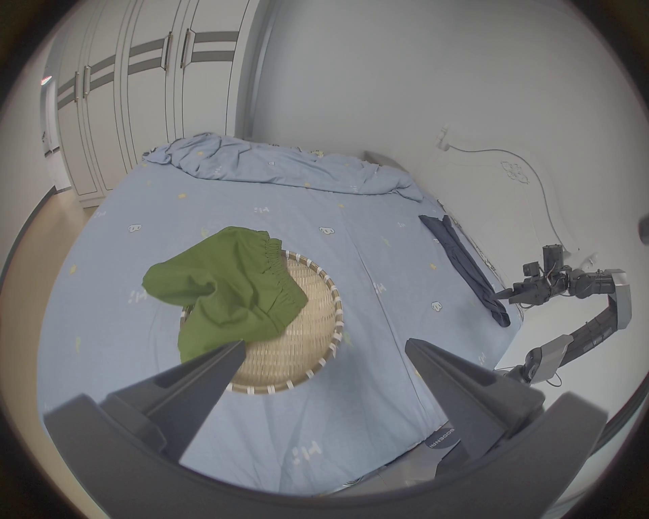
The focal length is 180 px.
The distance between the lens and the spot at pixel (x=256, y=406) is 22.4 cm.
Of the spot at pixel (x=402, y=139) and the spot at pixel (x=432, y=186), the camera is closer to the spot at pixel (x=432, y=186).
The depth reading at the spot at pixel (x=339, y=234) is 57.3 cm.
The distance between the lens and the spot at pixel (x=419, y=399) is 29.5 cm.
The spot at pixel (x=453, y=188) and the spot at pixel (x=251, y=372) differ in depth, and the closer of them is the spot at pixel (x=251, y=372).
